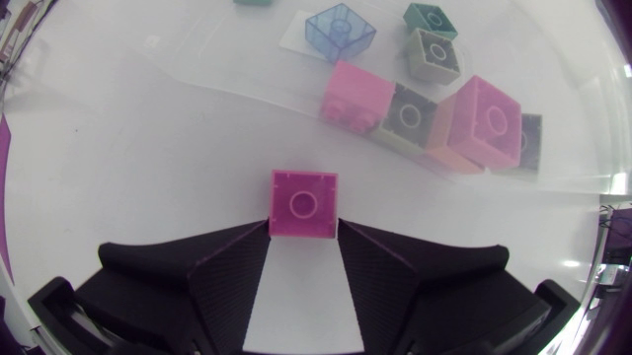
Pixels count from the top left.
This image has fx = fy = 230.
Edge to edge, how wide is the red duplo brick, in centimetres? A rough figure will do. Just the number.
Answer: 4
Along the viewing direction, how far away is the red duplo brick, in centimetres? A rough figure will do. Just the number.
Answer: 13
